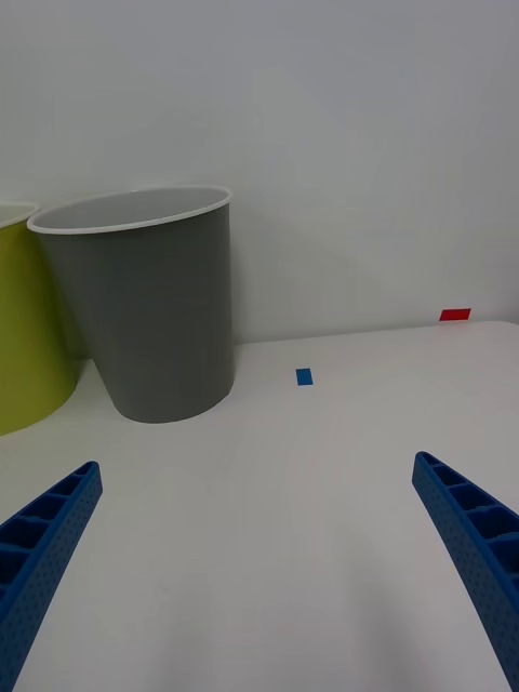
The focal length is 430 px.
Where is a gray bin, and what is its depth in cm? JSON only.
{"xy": [150, 308], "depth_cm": 42.5}
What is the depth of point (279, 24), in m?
0.438
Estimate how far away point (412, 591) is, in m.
0.288
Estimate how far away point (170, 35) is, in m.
0.456
